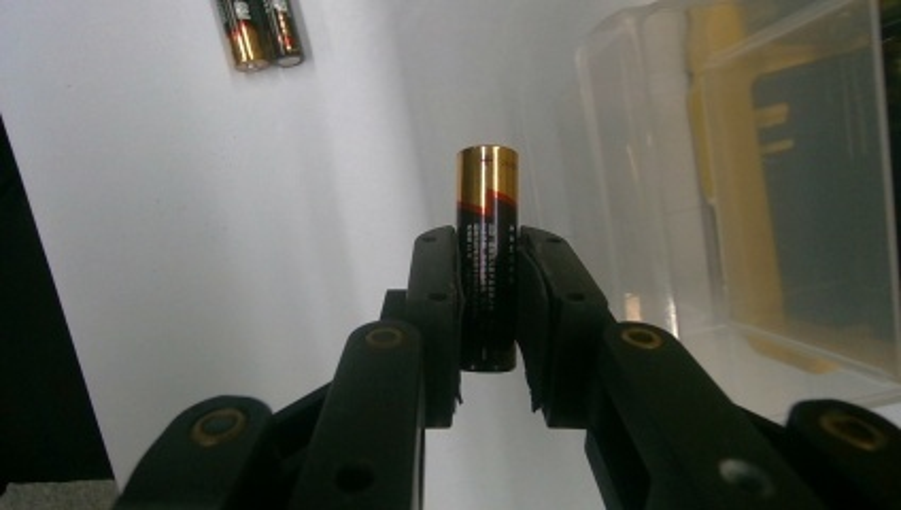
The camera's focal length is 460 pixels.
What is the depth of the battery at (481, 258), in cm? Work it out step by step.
True span ~ 1.1 cm
Opposite edges: (460, 258), (515, 258)
Span in pixels = 515 - 460 = 55 px
Depth = focal length * true span / span in pixels = 460 * 1.1 / 55 = 9.2 cm
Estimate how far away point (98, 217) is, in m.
0.202
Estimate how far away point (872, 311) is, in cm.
16.6
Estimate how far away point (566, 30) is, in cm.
21.5
